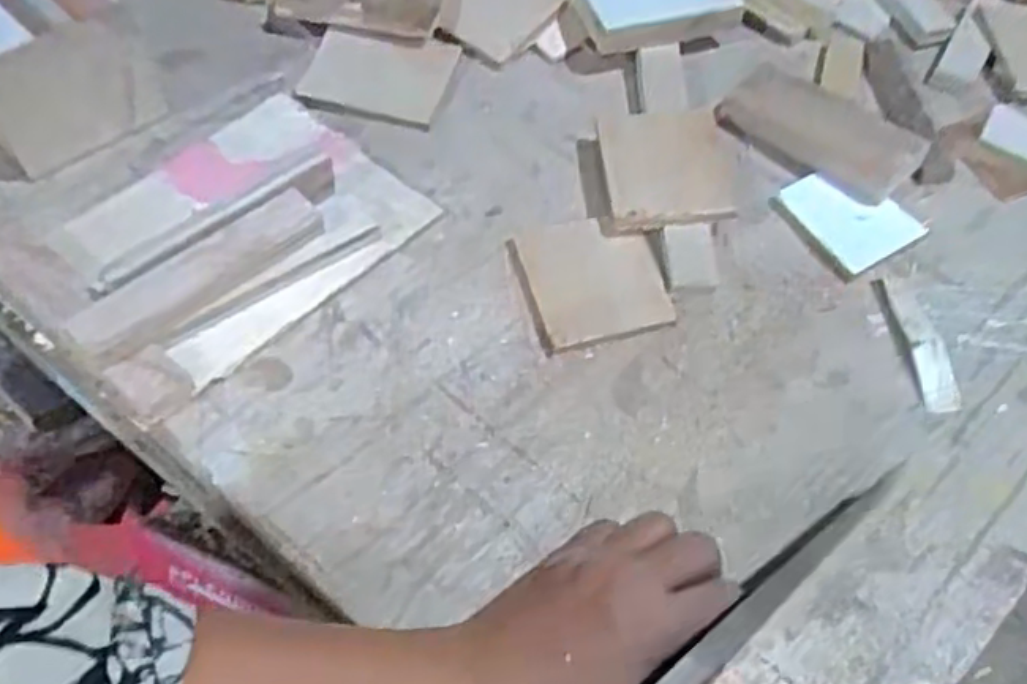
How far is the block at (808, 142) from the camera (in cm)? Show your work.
Endpoints: (734, 88), (911, 176)
True size ~ 12.6 cm
Size in pixels = sqrt((911 - 734)**2 + (176 - 88)**2) = 198 px
Focal length ~ 930 px
Distance = focal length * true size / size in pixels = 930 * 12.6 / 198 = 59.2 cm
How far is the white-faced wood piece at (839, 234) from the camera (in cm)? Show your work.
Endpoints: (804, 176), (888, 260)
True size ~ 7.2 cm
Size in pixels = sqrt((888 - 804)**2 + (260 - 176)**2) = 119 px
Distance = focal length * true size / size in pixels = 930 * 7.2 / 119 = 56.3 cm
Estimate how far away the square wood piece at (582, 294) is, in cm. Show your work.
Endpoints: (525, 299), (658, 262)
True size ~ 7.7 cm
Size in pixels = sqrt((658 - 525)**2 + (299 - 262)**2) = 138 px
Distance = focal length * true size / size in pixels = 930 * 7.7 / 138 = 51.9 cm
